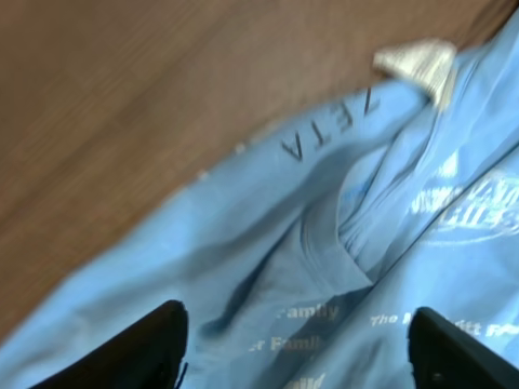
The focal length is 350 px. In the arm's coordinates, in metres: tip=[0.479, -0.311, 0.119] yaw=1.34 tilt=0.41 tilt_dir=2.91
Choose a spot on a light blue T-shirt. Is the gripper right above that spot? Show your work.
Light blue T-shirt: at (399, 206)
Where the gripper would land: (299, 239)
Offset right in the image ≈ 0.063 m
Offset up in the image ≈ 0.021 m
Image right, in the arm's axes = (cos(yaw), sin(yaw)) = (cos(1.34), sin(1.34)) = (0.229, 0.973)
Image up, in the arm's axes = (-sin(yaw), cos(yaw)) = (-0.973, 0.229)
Move = offset right × image right + offset up × image up = 0.063 × (0.229, 0.973) + 0.021 × (-0.973, 0.229) = (-0.006, 0.066) m
New position = tip + move = (0.479, -0.311) + (-0.006, 0.066) = (0.473, -0.245) m
Length of the move = √((-0.006)² + 0.066²) = 0.066 m
Lined up (within 0.02 m)? 0.066 ≥ 0.02, so no
